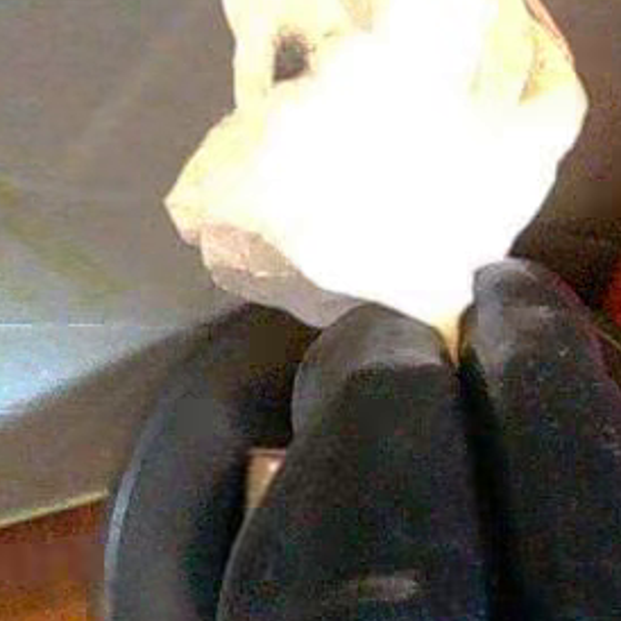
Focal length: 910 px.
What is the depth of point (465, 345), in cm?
8.6
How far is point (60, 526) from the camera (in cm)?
69.9
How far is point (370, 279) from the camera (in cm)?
9.2
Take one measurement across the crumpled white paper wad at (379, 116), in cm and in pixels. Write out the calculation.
Actual span: about 3.8 cm
Opposite edges: (234, 80), (561, 163)
Apparent span = sqrt((561 - 234)^2 + (163 - 80)^2) = 337 px
